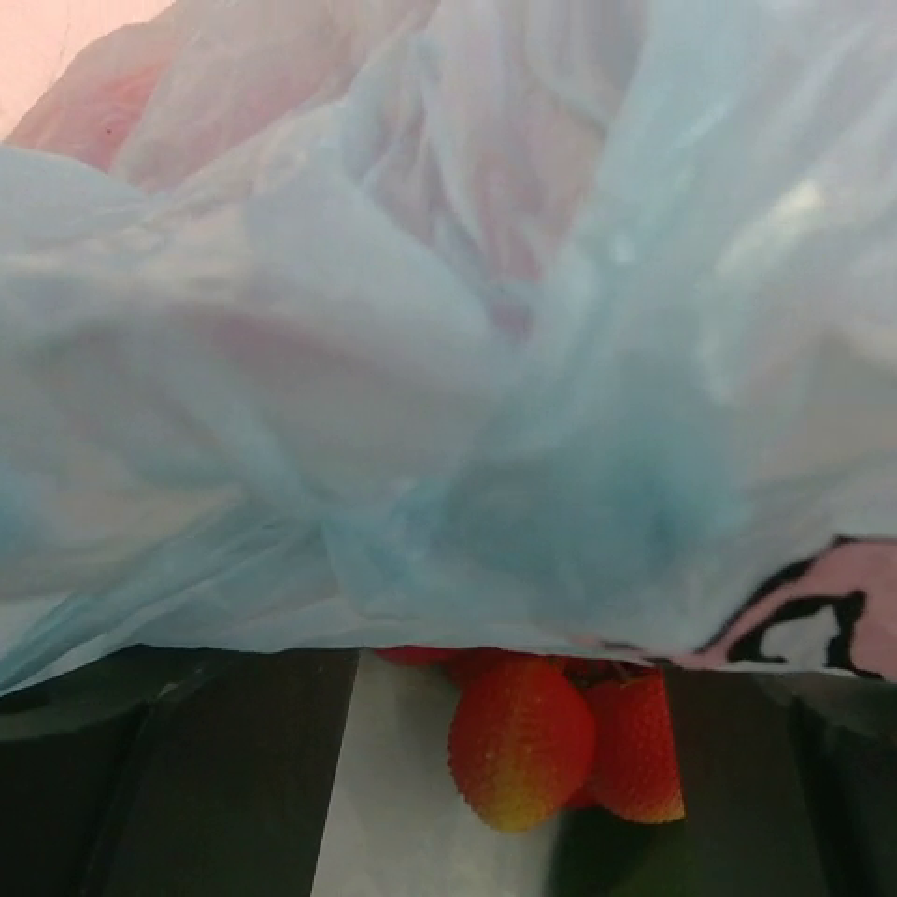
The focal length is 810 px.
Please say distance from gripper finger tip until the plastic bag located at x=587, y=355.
About 0.086 meters from the plastic bag located at x=587, y=355.
